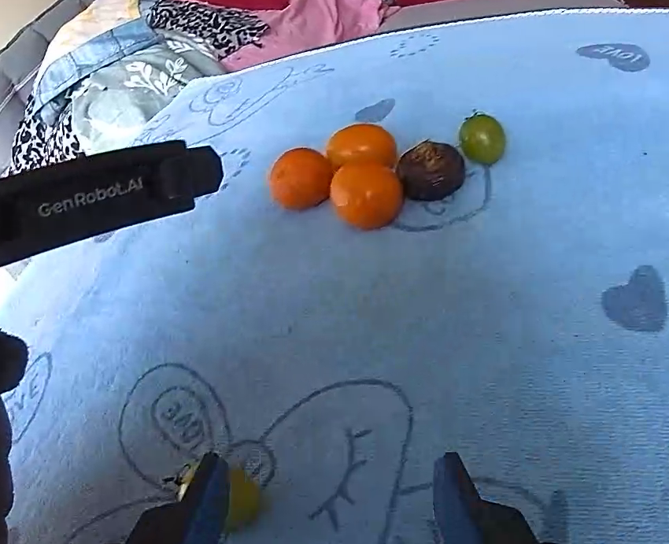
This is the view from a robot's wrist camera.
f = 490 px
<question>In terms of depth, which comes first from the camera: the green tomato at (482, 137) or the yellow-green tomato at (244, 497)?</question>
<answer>The yellow-green tomato</answer>
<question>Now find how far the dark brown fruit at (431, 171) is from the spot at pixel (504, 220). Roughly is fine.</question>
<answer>48 mm</answer>
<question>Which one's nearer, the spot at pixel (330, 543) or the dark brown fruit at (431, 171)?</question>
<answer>The spot at pixel (330, 543)</answer>
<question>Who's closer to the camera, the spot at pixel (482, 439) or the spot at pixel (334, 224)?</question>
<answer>The spot at pixel (482, 439)</answer>
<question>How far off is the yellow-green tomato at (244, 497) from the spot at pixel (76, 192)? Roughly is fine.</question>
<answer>121 mm</answer>
